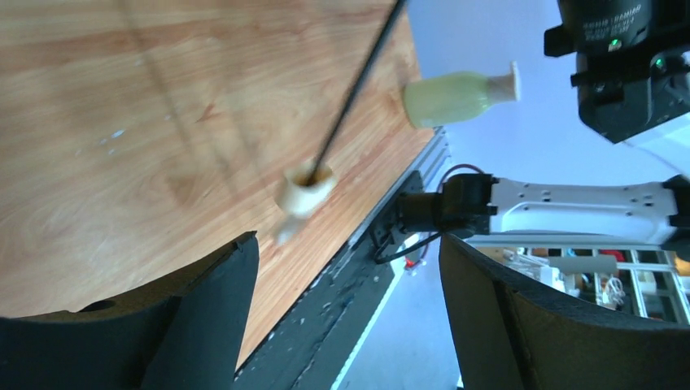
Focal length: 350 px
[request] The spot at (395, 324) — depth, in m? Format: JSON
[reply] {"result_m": 0.547}
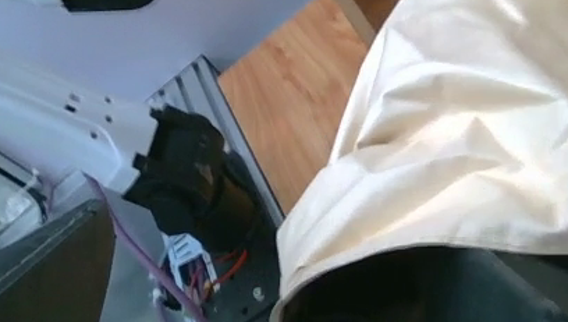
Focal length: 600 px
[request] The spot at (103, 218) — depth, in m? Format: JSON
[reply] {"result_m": 0.144}
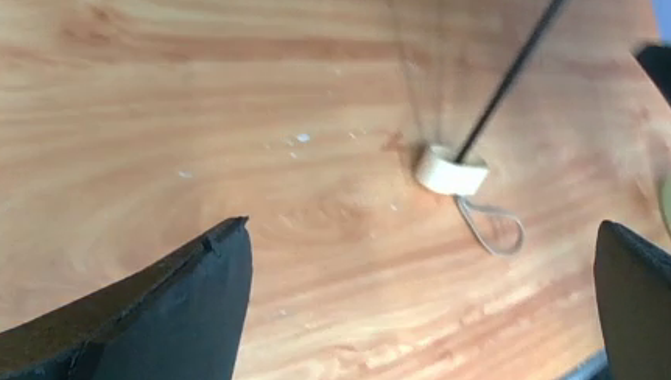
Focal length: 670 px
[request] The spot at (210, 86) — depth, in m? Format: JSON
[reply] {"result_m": 0.366}
